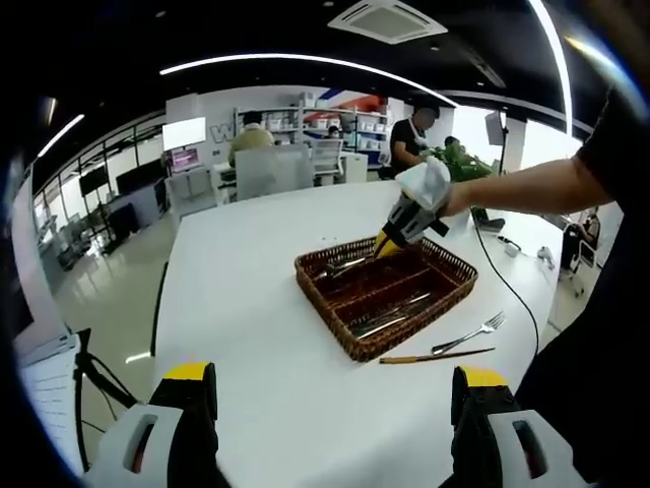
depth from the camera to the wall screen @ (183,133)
177.2 cm

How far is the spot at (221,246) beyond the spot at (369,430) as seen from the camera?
37.4 cm

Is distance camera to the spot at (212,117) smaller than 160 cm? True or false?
False

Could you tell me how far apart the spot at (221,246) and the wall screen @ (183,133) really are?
250.9 cm

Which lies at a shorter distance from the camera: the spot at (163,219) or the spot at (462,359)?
The spot at (462,359)

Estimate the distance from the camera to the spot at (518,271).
51.1 cm

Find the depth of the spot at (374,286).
44.6 cm

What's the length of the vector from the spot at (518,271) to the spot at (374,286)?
51.3 cm

